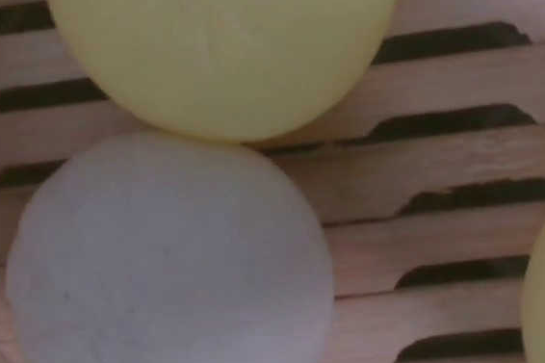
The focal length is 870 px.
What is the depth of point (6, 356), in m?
0.166
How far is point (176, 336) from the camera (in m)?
0.127
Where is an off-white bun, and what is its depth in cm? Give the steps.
Pixel: (172, 268)
Opposite edges: (8, 261), (329, 319)
Apparent span = √((329 − 8)² + (319 − 261)²) = 326 px
Real span ≈ 5.0 cm
Distance from the camera = focal length × real span / apparent span = 870 × 5.0 / 326 = 13.3 cm
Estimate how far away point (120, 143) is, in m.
0.136
